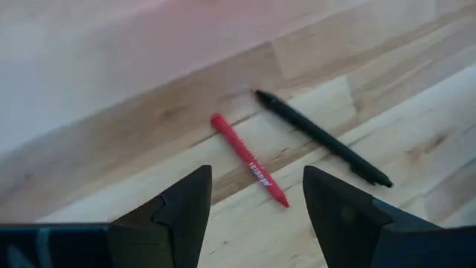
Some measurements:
<question>Which of the gripper's sides, right or left, faces the black pen located at [362, 167] from the wrist camera's view?</question>
<answer>right</answer>
<question>In a photo editor, should I drag the black pen located at [362, 167] right or left to bring it horizontally closer to the red crayon located at [220, 125]?</question>
<answer>left</answer>
